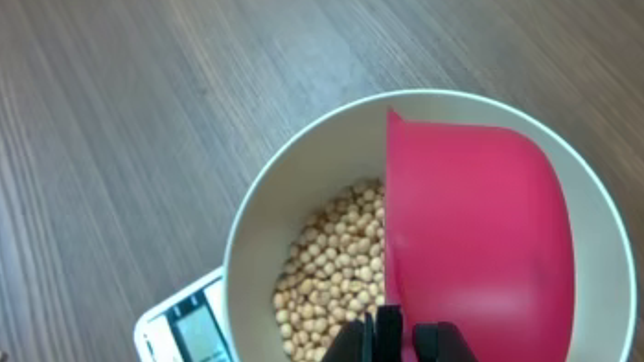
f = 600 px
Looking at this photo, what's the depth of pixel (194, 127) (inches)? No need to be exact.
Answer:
Approximately 16 inches
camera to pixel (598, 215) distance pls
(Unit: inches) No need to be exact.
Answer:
Approximately 10 inches
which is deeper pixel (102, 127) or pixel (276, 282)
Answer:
Pixel (102, 127)
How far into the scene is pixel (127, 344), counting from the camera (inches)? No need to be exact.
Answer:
Approximately 14 inches
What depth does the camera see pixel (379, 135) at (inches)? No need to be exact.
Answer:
Approximately 12 inches
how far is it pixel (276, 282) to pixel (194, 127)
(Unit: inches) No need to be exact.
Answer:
Approximately 6 inches
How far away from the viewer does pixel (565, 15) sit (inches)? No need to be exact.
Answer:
Approximately 16 inches
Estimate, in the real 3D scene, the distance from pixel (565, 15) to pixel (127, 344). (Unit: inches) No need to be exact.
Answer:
Approximately 14 inches
